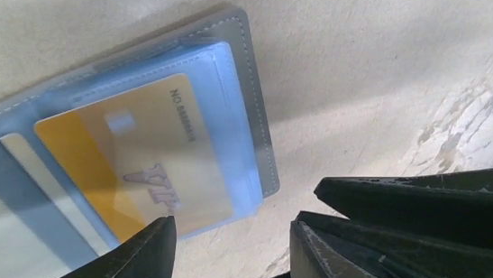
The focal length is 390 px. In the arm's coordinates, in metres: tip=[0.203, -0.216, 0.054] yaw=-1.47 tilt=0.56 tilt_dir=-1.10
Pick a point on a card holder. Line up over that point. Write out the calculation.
Card holder: at (8, 187)
Spot straight below the gripper: (197, 181)
Offset right in the image ≈ -0.068 m
Offset up in the image ≈ 0.017 m
Image right, in the arm's axes = (cos(yaw), sin(yaw)) = (cos(-1.47), sin(-1.47)) = (0.101, -0.995)
Image up, in the arm's axes = (-sin(yaw), cos(yaw)) = (0.995, 0.101)
Move = offset right × image right + offset up × image up = -0.068 × (0.101, -0.995) + 0.017 × (0.995, 0.101) = (0.010, 0.069) m
Goal = tip + move = (0.203, -0.216) + (0.010, 0.069) = (0.213, -0.147) m
Distance to move = √(0.010² + 0.069²) = 0.070 m
Lined up before moving (within 0.02 m)? 0.070 ≥ 0.02, so no
